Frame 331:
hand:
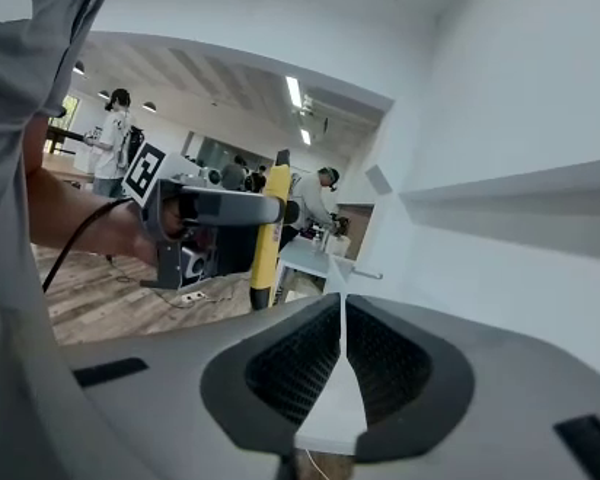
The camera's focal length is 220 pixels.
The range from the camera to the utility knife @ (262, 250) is 22 centimetres.
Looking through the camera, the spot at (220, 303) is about 220 centimetres away.
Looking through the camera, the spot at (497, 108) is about 41 centimetres away.
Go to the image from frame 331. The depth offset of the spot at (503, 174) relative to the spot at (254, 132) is -399 centimetres.
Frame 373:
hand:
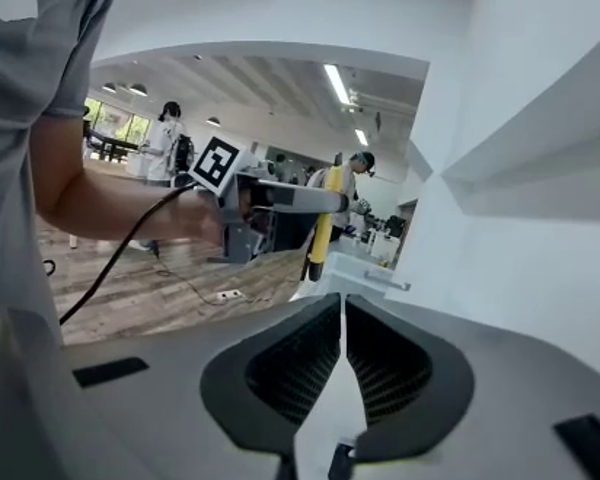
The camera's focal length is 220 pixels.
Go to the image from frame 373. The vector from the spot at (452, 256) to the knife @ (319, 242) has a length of 85 centimetres.
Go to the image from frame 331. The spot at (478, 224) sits 62 centimetres from the camera.
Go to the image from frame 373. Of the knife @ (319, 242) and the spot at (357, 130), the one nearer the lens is the knife @ (319, 242).
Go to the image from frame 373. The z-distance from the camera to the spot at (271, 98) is 391 centimetres.
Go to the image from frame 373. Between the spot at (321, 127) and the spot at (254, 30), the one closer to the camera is the spot at (254, 30).
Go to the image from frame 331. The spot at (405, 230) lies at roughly 124 centimetres from the camera.
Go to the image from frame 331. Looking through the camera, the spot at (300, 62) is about 125 centimetres away.
